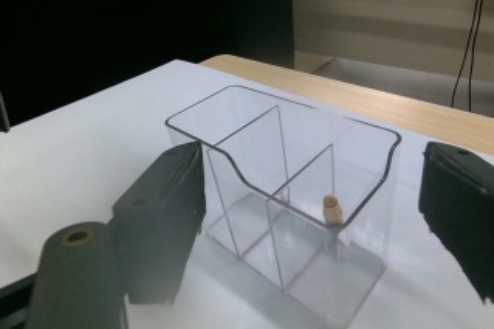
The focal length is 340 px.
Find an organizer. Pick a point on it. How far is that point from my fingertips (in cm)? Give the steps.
Where the fingertips would meet: pixel (309, 161), depth ~ 11.2 cm
Organizer: pixel (291, 154), depth ~ 23.3 cm
Forward = object depth - fingertip depth = 23.3 - 11.2 = 12.1 cm
Right of the fingertips ~ -0.3 cm
Down from the fingertips ~ 0.2 cm
Straight-line distance = sqrt(forward**2 + right**2 + down**2) = sqrt(12.1**2 + (-0.3)**2 + 0.2**2) = 12.1 cm
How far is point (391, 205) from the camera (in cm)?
18.2
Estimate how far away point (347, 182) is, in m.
0.203
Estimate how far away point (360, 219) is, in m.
0.150
